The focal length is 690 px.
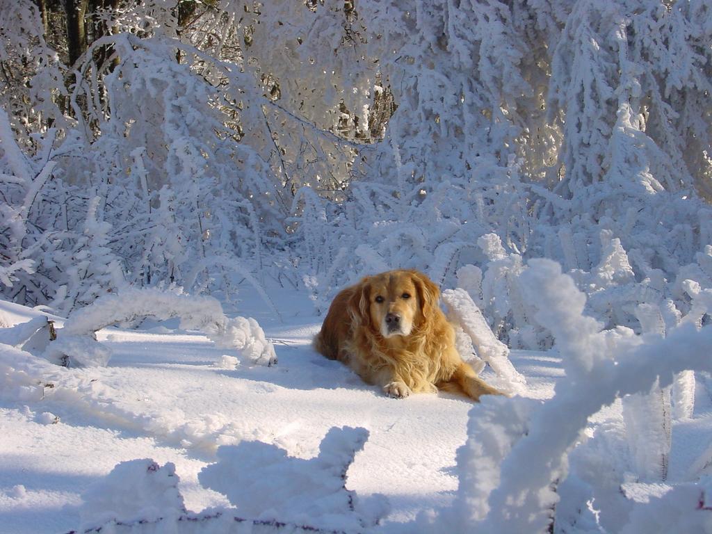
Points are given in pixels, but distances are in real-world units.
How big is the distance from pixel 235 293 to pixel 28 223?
1394 millimetres

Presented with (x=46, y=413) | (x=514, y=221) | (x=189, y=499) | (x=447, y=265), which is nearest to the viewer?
(x=189, y=499)

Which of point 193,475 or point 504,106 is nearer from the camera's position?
point 193,475

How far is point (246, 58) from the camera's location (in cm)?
997

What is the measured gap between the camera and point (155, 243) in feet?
14.5

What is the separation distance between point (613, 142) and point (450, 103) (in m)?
1.76

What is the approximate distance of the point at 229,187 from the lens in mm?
6941

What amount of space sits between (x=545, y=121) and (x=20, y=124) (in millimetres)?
7136

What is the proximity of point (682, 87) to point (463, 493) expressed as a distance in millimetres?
6278

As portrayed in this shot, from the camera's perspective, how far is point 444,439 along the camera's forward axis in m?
1.95

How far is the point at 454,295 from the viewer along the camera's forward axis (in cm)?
290

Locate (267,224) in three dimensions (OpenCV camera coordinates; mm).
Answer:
(-920, -437, 7188)

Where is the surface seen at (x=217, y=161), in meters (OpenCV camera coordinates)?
(-1.40, -1.06, 6.98)

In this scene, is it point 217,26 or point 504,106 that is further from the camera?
point 217,26

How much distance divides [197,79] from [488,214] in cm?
338

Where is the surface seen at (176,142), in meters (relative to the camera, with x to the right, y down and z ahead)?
(-1.30, -0.90, 5.01)

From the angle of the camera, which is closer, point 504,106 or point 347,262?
point 347,262

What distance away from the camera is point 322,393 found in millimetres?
2475

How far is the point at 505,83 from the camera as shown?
671 centimetres

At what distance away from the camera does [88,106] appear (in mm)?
8266

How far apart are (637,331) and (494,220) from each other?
4.71 ft

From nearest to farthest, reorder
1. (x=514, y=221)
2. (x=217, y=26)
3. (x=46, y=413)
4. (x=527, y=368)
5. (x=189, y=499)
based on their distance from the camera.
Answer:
(x=189, y=499) < (x=46, y=413) < (x=527, y=368) < (x=514, y=221) < (x=217, y=26)

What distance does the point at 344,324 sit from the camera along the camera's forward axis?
3346mm
